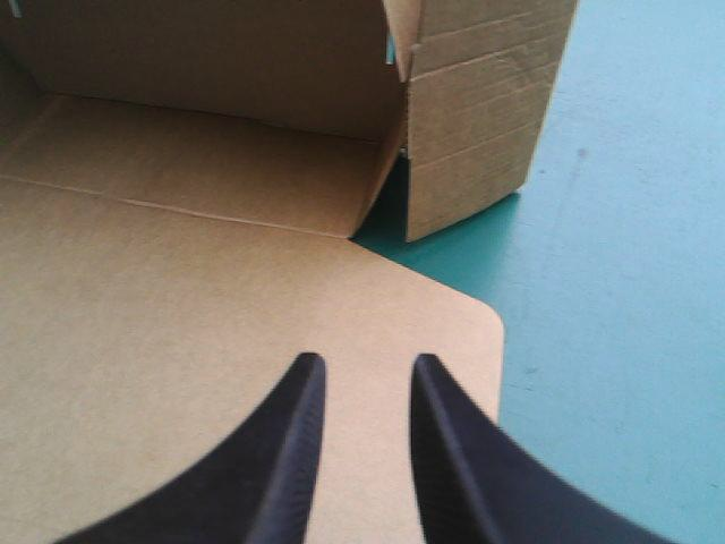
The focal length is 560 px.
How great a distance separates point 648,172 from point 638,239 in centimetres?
6.8

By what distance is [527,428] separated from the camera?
263 millimetres

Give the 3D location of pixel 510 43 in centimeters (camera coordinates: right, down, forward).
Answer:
(7.2, -9.7, 27.2)

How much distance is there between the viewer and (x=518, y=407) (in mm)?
270

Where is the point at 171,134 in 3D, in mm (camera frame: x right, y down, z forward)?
(-136, -80, 405)

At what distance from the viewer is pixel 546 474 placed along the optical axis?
7.7 cm

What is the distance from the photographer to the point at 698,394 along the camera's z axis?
0.276 metres

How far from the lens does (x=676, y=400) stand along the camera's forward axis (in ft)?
0.898

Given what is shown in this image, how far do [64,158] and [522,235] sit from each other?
310 mm

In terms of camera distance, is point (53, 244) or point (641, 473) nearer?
point (641, 473)

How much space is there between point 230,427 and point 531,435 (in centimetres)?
14.0

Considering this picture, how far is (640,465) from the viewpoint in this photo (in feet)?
0.829

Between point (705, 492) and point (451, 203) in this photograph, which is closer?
point (705, 492)

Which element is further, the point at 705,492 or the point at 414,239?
the point at 414,239

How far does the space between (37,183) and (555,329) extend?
1.094 feet

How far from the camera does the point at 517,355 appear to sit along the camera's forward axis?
0.948 feet

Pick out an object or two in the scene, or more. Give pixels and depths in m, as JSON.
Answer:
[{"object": "flat lid", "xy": [170, 340], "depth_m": 0.291}]

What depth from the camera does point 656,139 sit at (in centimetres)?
40.9
